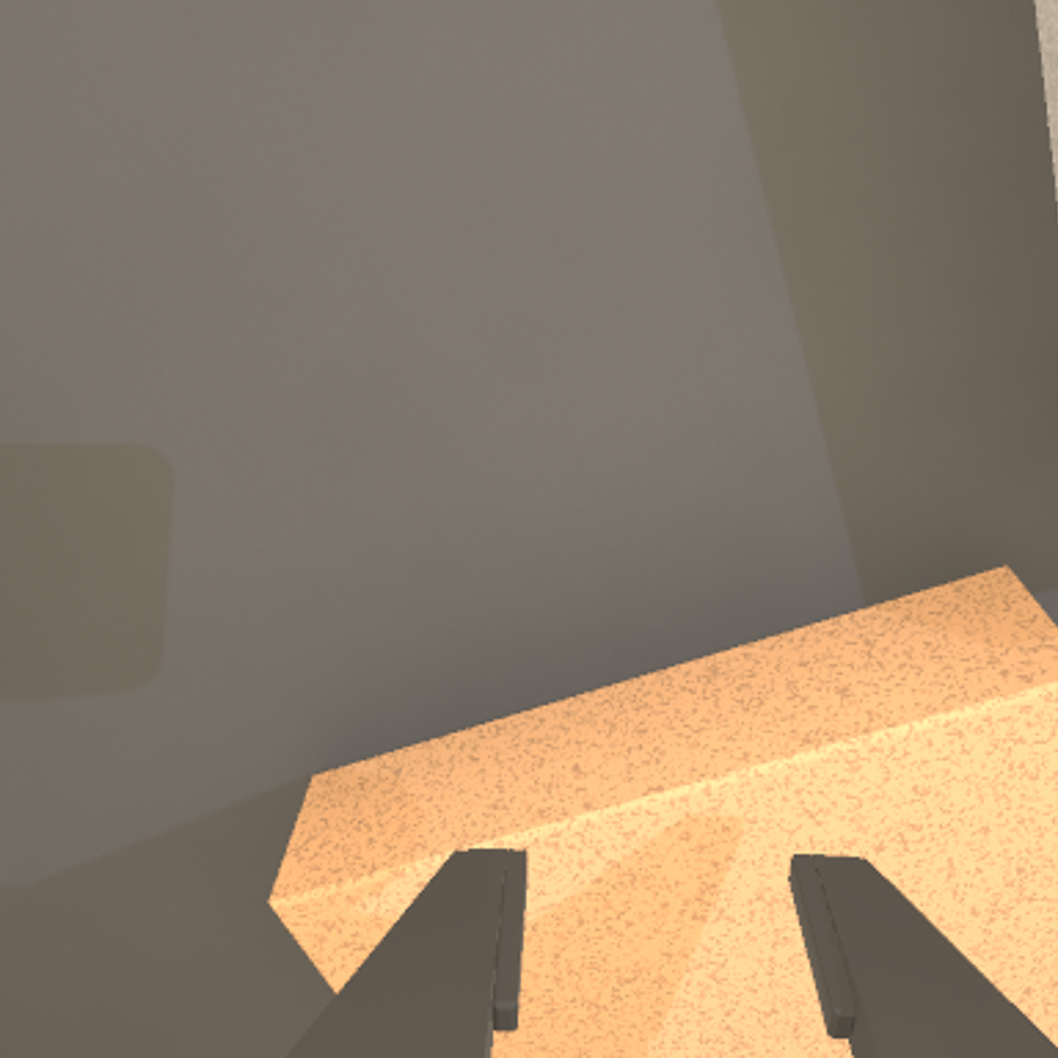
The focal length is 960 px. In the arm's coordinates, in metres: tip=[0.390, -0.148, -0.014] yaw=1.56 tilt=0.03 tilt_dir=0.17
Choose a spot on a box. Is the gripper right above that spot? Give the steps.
Box: at (717, 808)
Spot straight below the gripper: (636, 641)
Offset right in the image ≈ 0.010 m
Offset up in the image ≈ -0.007 m
Image right, in the arm's axes = (cos(yaw), sin(yaw)) = (cos(1.56), sin(1.56)) = (0.011, 1.000)
Image up, in the arm's axes = (-sin(yaw), cos(yaw)) = (-1.000, 0.011)
Move = offset right × image right + offset up × image up = 0.010 × (0.011, 1.000) + (-0.007) × (-1.000, 0.011) = (0.007, 0.010) m
New position = tip + move = (0.390, -0.148) + (0.007, 0.010) = (0.397, -0.138) m
Length of the move = √(0.007² + 0.010²) = 0.012 m
Lined up (within 0.02 m)? 0.012 < 0.02, so yes
